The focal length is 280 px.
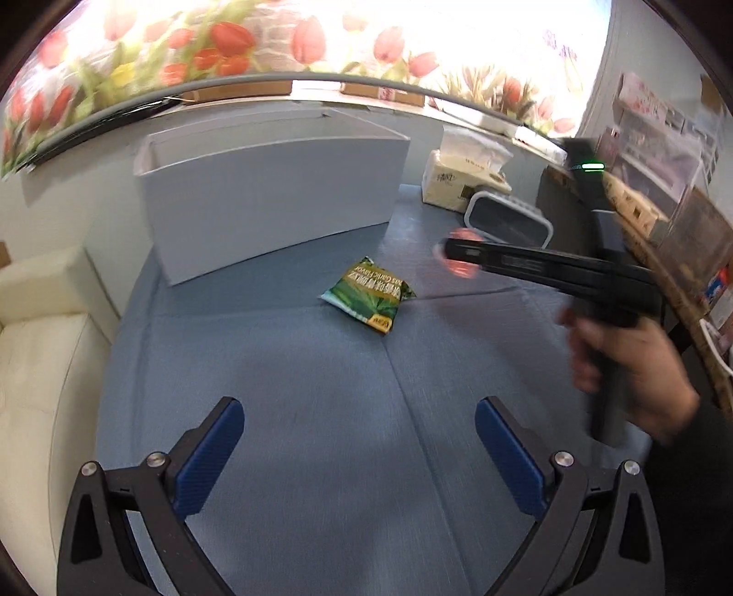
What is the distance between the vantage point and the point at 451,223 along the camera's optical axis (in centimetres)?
40.4

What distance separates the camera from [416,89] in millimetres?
408

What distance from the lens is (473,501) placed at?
16.1 cm

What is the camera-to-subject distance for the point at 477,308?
0.288 meters

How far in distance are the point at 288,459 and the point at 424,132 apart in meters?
0.606

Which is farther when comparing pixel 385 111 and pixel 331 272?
pixel 385 111

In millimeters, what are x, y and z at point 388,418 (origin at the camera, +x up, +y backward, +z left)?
(-74, -197, -19)

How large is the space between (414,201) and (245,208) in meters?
0.290

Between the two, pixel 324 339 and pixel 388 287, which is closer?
pixel 324 339

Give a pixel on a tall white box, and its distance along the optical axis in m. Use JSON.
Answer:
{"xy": [270, 202], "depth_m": 0.244}

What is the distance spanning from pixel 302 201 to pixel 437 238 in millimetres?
192

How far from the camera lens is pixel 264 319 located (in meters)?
0.233

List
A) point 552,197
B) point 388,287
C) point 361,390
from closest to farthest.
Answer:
1. point 361,390
2. point 388,287
3. point 552,197

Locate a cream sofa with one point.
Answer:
(41,339)

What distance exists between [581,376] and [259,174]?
311mm

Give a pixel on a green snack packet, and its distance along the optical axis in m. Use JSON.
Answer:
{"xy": [369, 294], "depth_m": 0.250}

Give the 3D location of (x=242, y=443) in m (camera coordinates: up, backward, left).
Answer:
(-0.085, -0.165, 0.081)

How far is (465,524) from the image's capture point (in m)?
0.149

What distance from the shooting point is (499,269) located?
16.5 cm

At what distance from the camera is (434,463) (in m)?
0.179
